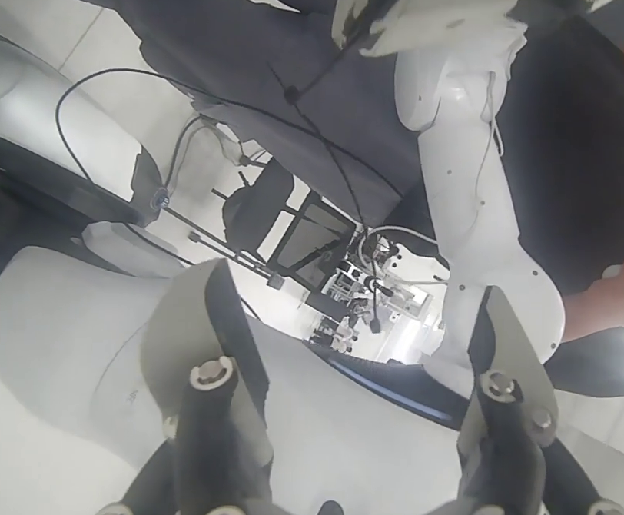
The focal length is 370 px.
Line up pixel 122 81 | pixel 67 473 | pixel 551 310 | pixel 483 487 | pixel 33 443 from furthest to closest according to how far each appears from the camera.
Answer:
pixel 67 473 > pixel 33 443 > pixel 122 81 > pixel 551 310 > pixel 483 487

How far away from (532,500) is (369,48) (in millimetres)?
117

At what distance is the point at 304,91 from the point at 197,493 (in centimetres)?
57.4

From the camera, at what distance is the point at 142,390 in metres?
0.367

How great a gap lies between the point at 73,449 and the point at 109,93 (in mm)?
1567

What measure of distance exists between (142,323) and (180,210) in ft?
4.773

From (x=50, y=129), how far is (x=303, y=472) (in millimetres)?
721

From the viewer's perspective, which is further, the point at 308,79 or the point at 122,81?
the point at 122,81

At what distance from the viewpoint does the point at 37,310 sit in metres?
0.414

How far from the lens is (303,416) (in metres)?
0.311

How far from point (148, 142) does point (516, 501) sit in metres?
1.563

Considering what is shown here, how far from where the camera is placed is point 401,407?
1.019 ft

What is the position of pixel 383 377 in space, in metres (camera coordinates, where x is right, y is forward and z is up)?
(0.071, 0.355, -0.121)

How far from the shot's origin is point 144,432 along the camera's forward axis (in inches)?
14.02

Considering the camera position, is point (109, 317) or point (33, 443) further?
point (33, 443)

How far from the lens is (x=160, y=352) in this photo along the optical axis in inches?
3.79

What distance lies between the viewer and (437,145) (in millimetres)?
394

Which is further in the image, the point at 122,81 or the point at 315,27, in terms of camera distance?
the point at 122,81

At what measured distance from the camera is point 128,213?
40.04 inches

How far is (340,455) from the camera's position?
28.2cm

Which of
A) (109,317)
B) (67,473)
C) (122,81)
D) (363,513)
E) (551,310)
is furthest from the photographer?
(67,473)

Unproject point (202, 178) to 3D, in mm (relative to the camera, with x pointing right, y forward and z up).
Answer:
(-499, 1818, 360)

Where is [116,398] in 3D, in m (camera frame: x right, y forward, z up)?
(-0.191, 0.370, -0.138)
